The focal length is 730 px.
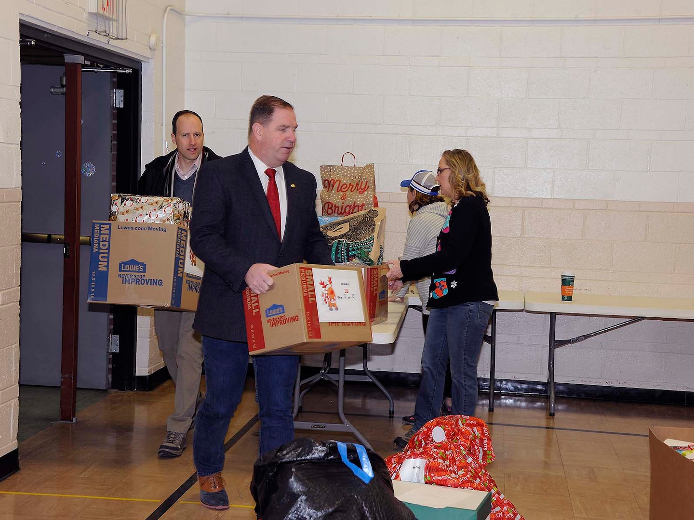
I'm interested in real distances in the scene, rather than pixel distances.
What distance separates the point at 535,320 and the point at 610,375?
66 cm

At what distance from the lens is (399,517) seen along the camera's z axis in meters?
1.62

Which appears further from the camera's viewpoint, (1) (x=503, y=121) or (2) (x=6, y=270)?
(1) (x=503, y=121)

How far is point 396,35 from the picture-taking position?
207 inches

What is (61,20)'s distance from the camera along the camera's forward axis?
373cm

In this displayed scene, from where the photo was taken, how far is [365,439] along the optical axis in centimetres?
408

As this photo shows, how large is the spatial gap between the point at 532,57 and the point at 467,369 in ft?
8.31

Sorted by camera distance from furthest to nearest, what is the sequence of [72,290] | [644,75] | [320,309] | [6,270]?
1. [644,75]
2. [72,290]
3. [6,270]
4. [320,309]

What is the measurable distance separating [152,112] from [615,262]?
3.36 metres

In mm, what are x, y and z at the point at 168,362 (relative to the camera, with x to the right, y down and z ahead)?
(-966, 557, 3949)

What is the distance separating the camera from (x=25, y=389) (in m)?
4.84

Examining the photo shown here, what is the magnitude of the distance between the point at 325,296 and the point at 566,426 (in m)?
2.68

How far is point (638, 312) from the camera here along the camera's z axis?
178 inches

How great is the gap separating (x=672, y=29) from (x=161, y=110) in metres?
3.53

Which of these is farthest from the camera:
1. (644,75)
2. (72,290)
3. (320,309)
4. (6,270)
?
(644,75)

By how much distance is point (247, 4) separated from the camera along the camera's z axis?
17.6 feet

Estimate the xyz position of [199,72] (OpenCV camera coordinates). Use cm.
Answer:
(-110, -140, 545)

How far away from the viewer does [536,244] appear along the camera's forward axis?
5.24 m

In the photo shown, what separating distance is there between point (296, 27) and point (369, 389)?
2698 mm

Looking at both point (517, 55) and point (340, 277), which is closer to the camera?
point (340, 277)

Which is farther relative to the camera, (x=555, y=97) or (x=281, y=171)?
(x=555, y=97)

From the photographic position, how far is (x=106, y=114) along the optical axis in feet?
15.8

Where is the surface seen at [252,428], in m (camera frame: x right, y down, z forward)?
(-0.55, 0.98, 4.26)
